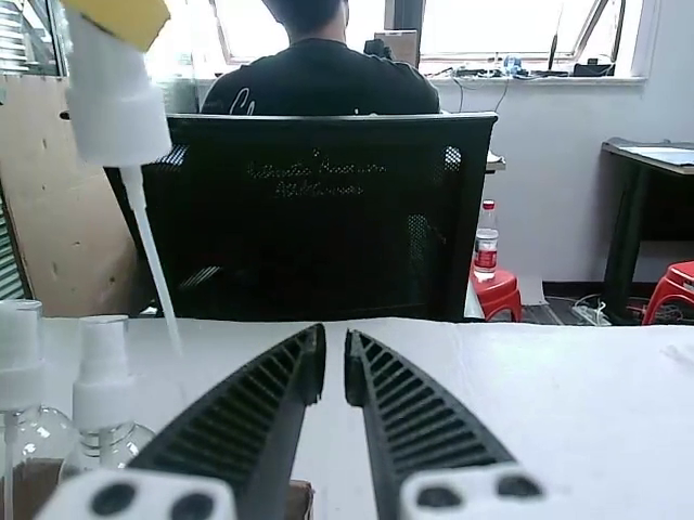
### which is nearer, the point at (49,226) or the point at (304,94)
point at (304,94)

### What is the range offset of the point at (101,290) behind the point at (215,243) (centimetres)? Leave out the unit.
73.2

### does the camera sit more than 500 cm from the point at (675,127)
no

